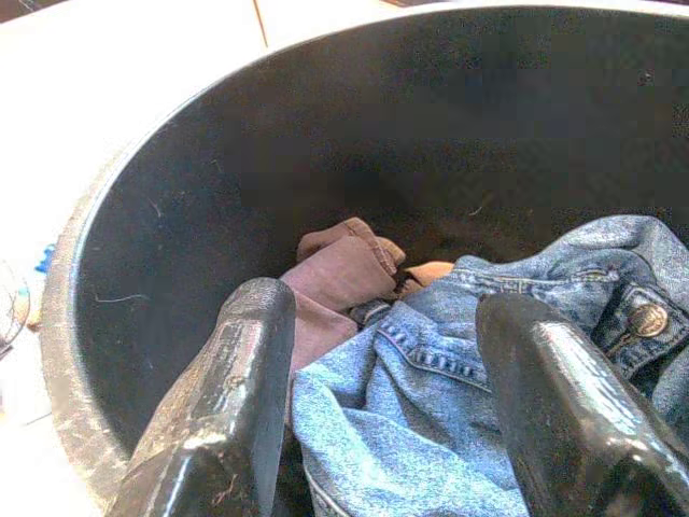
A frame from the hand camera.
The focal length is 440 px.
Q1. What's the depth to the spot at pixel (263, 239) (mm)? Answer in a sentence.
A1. The estimated depth of the spot at pixel (263, 239) from the camera is 284 millimeters.

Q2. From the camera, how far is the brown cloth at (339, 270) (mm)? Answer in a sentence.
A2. The distance between the lens and the brown cloth at (339, 270) is 284 millimeters.

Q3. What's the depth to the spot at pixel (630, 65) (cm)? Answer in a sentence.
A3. Along the camera's viewing axis, the spot at pixel (630, 65) is 21.1 centimeters out.

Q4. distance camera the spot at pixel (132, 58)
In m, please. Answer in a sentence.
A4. Relative to the camera, the spot at pixel (132, 58) sits at a depth of 0.931 meters.

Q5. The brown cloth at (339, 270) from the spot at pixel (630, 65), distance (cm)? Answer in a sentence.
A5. The 3D distance between the brown cloth at (339, 270) and the spot at pixel (630, 65) comes to 18.9 centimeters.

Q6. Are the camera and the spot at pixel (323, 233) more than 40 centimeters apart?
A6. no

